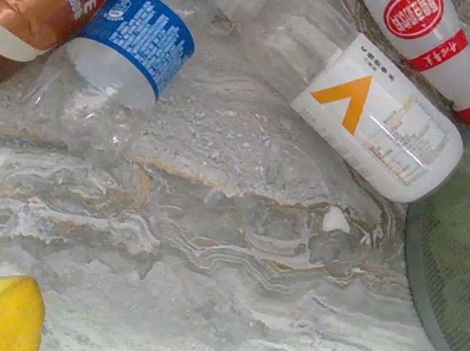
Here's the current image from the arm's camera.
direction to move the small white bottle at column 337, row 80 to reach the blue label at column 135, row 24, left or right: left
Vertical direction of the blue-labelled bottle at column 98, row 84 from the blue label at column 135, row 24 in the frame: down
The correct sideways move for the gripper to avoid the blue-labelled bottle at column 98, row 84 is to the right.
Sliding the blue label at column 135, row 24 over to the small white bottle at column 337, row 80 would move it in the image in this vertical direction: down.
